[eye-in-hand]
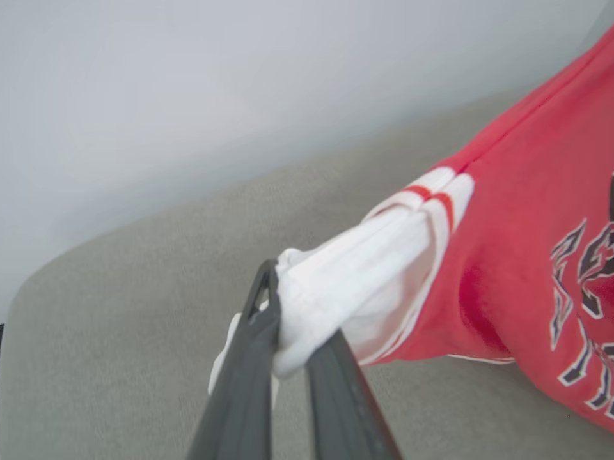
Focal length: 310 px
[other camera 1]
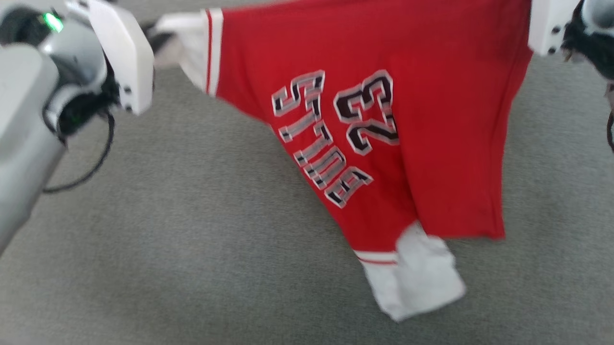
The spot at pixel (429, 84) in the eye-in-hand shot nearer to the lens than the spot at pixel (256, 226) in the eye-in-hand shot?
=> No.
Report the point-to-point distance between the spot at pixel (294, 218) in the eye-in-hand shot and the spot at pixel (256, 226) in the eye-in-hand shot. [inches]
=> 1.8 in.
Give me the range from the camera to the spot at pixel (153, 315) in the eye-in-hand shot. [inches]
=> 12.7 in.
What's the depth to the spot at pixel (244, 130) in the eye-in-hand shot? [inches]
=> 18.9 in.
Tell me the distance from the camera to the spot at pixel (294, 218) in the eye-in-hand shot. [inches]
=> 14.3 in.
